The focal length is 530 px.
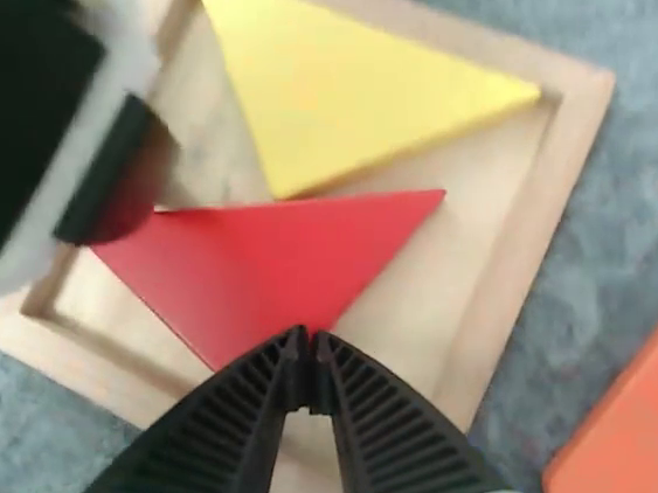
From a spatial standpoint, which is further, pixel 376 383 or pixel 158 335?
pixel 158 335

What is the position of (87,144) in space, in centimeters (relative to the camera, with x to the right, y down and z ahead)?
(-3.3, -1.4, 7.3)

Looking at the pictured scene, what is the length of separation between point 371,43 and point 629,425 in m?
0.107

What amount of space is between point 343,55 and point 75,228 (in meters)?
0.083

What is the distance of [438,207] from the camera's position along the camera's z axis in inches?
5.18

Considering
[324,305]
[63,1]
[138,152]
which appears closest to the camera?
[63,1]

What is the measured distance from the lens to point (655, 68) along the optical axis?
13.0 cm

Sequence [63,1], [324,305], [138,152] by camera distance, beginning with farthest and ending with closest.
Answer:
[324,305]
[138,152]
[63,1]

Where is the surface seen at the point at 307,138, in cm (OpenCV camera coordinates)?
(-0.5, -2.7, 13.2)

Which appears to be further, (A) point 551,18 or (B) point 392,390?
(A) point 551,18

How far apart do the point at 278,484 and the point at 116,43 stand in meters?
0.103

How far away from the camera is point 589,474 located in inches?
4.37

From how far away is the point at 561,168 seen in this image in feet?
0.421

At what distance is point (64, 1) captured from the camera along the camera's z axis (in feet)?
0.205

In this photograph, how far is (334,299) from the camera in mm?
126

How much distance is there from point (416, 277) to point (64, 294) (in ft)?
0.305

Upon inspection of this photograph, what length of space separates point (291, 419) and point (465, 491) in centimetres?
6.1

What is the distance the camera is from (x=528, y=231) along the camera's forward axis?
0.418 ft

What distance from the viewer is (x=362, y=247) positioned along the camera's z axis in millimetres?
127

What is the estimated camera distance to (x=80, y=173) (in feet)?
0.244

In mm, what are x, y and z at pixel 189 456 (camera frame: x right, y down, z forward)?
(-22, 33, 84)

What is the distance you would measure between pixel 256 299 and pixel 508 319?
2.41 inches

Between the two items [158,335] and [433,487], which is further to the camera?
[158,335]
